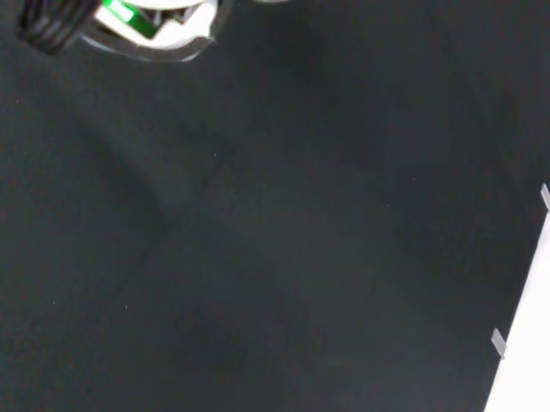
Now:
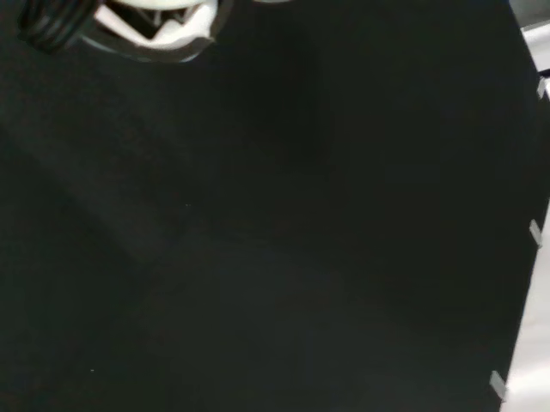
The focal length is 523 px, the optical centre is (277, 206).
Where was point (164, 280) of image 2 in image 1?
[193, 226]
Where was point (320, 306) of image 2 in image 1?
[337, 259]
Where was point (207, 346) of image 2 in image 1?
[232, 291]
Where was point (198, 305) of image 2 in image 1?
[224, 252]
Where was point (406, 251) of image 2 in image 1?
[421, 210]
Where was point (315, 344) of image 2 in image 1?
[331, 295]
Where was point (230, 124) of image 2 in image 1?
[259, 76]
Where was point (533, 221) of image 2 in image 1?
[544, 184]
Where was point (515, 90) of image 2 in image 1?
[537, 53]
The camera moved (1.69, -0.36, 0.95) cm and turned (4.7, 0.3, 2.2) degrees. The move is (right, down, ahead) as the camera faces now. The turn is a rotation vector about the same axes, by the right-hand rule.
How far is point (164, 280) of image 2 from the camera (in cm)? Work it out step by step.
In image 1: (193, 226)
Lens distortion: small
Without the rotation = (193, 226) rotated by (-4.7, -0.3, -2.2) degrees = (191, 273)
Parallax in x = 191 - 164 = 27 px
Pixels from centre = 191 - 277 = -86 px
Depth = (focal length * move right - pixels from centre * move ahead) / parallax = (523 * 1.69 - (-86) * 0.95) / 27 = (883.87 - (-81.7)) / 27 = 965.57 / 27 = 35.8 cm
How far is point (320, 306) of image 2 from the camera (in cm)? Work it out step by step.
In image 1: (337, 259)
Lens distortion: small
Without the rotation = (337, 259) rotated by (-4.7, -0.3, -2.2) degrees = (338, 300)
Parallax in x = 338 - 320 = 18 px
Pixels from centre = 338 - 277 = 61 px
Depth = (focal length * move right - pixels from centre * move ahead) / parallax = (523 * 1.69 - 61 * 0.95) / 18 = (883.87 - 57.95) / 18 = 825.92 / 18 = 45.9 cm
